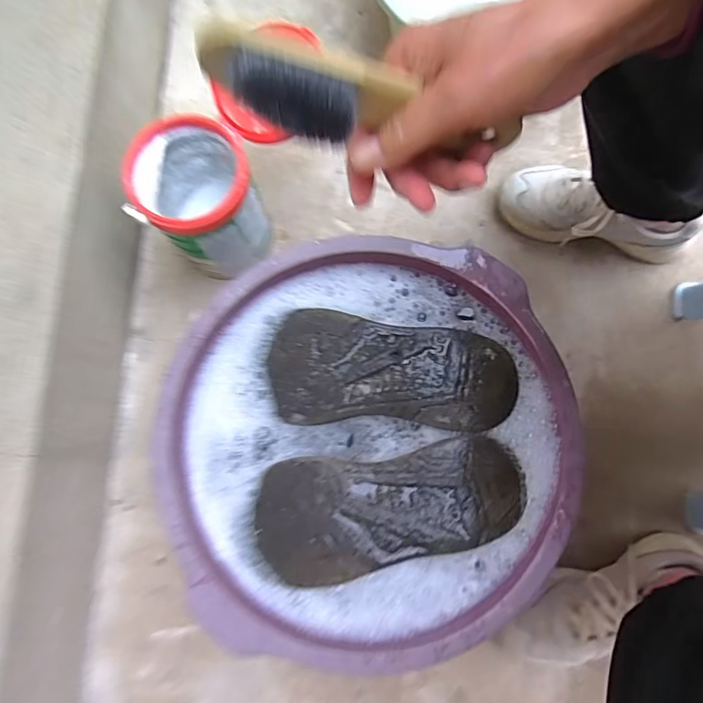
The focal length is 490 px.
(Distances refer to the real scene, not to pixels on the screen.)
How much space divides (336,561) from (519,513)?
0.165 meters

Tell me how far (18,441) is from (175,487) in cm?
20.5

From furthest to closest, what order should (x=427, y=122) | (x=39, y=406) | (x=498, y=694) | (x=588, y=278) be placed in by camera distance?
(x=588, y=278), (x=498, y=694), (x=39, y=406), (x=427, y=122)

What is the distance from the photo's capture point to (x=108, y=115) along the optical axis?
0.579 meters

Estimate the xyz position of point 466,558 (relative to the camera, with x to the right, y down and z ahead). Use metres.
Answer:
(0.100, 0.180, 0.430)

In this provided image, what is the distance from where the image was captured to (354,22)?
0.756 meters

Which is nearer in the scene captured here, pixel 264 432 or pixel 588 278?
pixel 264 432

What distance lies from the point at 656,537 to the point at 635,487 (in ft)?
0.202

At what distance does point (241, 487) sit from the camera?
0.448 m

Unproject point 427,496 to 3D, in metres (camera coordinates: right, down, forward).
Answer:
(0.065, 0.124, 0.423)

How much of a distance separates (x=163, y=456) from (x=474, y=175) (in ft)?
1.104

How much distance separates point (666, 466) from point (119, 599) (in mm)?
700

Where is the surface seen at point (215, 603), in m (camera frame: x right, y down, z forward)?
(-0.110, 0.205, 0.401)

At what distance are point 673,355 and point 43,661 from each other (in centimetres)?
83.0

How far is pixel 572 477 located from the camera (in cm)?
41.5

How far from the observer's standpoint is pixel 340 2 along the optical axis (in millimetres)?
760

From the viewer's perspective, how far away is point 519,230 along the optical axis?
67.1 centimetres

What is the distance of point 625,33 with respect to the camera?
0.713ft

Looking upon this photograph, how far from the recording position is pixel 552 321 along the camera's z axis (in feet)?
2.152

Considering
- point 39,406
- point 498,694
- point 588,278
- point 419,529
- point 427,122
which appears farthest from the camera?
point 588,278

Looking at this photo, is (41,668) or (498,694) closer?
(41,668)

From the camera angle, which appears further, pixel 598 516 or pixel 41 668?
pixel 598 516

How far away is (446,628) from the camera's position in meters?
0.406
